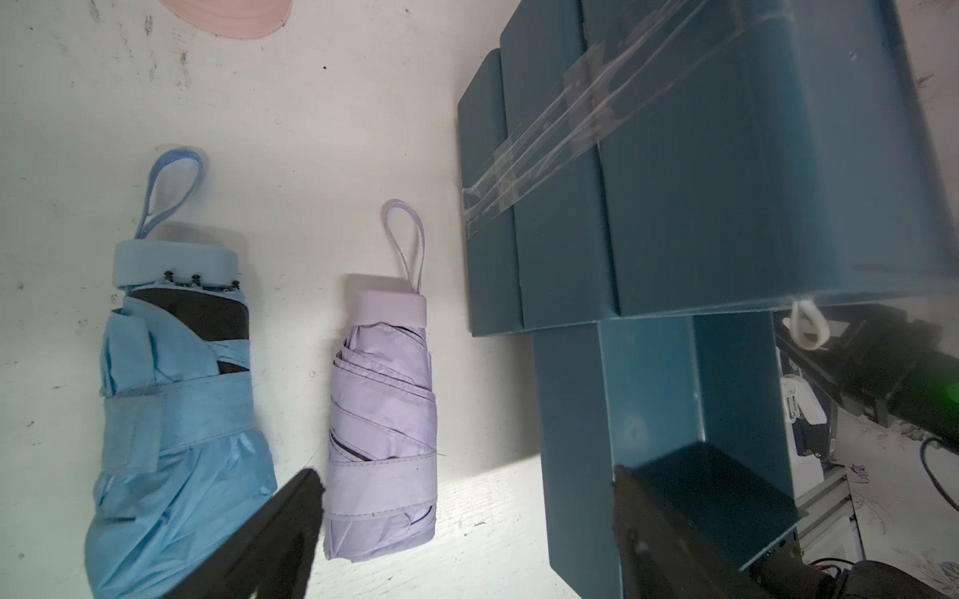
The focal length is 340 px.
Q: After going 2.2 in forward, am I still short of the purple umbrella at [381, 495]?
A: yep
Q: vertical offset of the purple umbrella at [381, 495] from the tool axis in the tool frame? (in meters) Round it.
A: down: 0.11
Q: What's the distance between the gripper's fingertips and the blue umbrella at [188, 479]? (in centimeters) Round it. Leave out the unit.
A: 15
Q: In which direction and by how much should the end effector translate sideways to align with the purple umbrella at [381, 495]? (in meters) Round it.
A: left: 0.06
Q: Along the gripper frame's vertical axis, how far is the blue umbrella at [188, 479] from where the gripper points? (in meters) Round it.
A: down: 0.06
